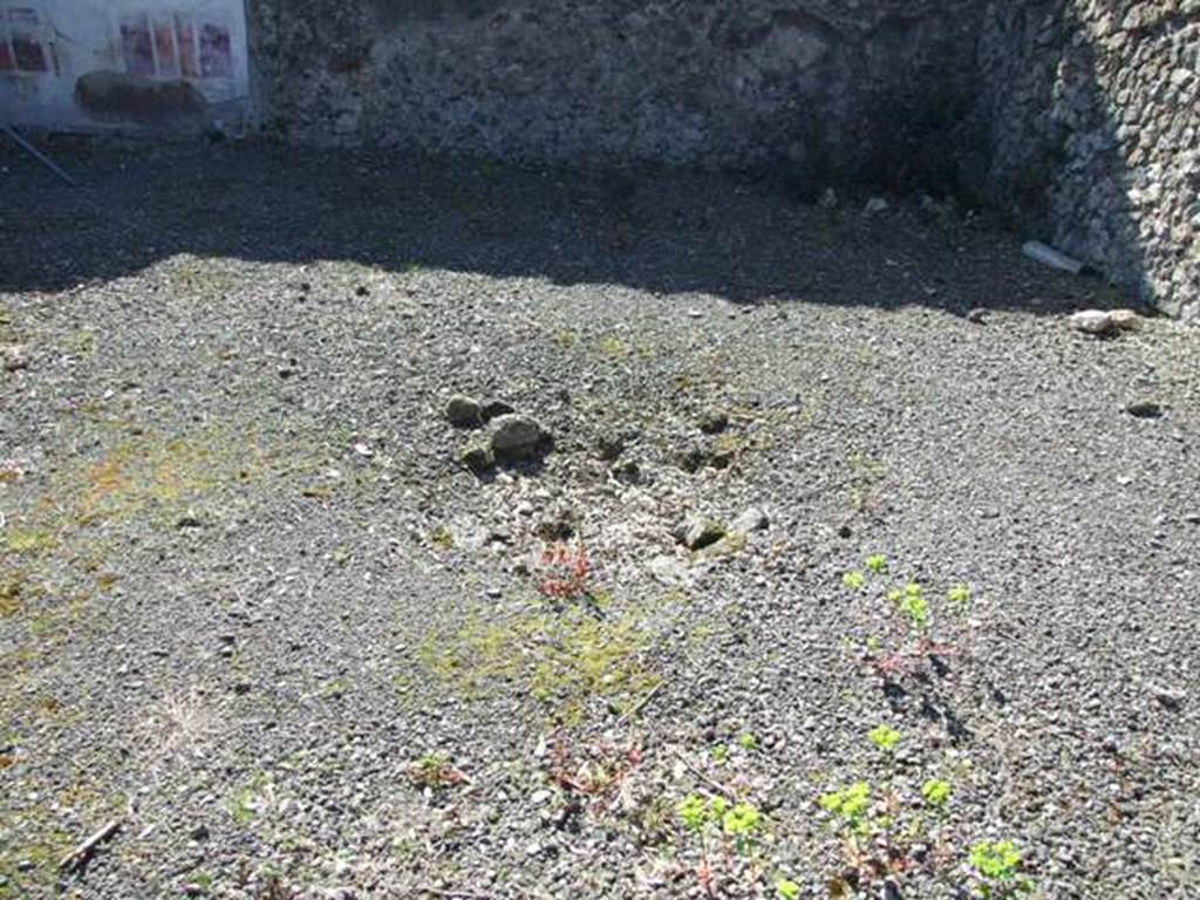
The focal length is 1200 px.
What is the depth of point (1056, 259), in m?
6.887
